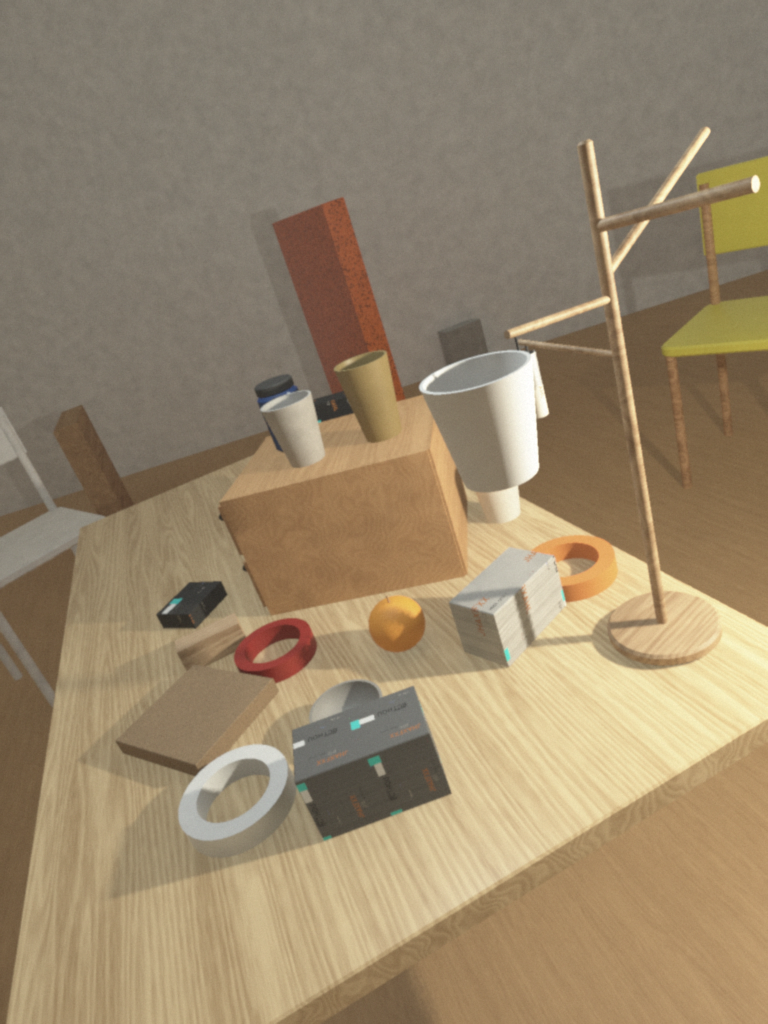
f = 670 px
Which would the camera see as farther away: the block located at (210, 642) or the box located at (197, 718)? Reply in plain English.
In this photo, of the block located at (210, 642) and the box located at (197, 718), the more distant one is the block.
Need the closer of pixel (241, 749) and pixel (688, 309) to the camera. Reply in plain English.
Of pixel (241, 749) and pixel (688, 309), nearest the camera position is pixel (241, 749).
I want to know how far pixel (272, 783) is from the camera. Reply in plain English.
The estimated depth of pixel (272, 783) from the camera is 648 millimetres.
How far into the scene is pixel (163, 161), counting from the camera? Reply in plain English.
Along the camera's viewing axis, pixel (163, 161) is 3624 millimetres out.
